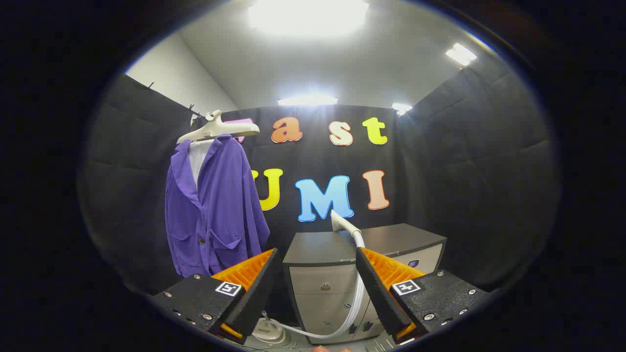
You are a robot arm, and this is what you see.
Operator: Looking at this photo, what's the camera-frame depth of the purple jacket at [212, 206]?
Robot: ~39.0 cm
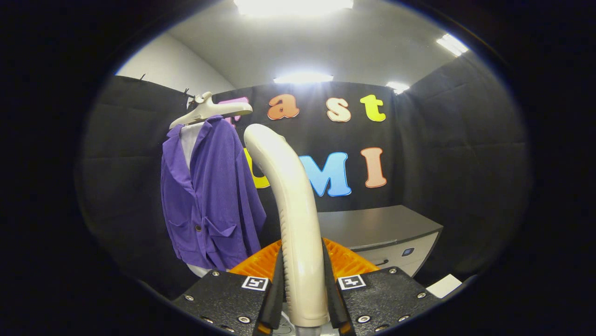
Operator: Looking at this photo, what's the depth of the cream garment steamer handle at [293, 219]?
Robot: ~10.9 cm
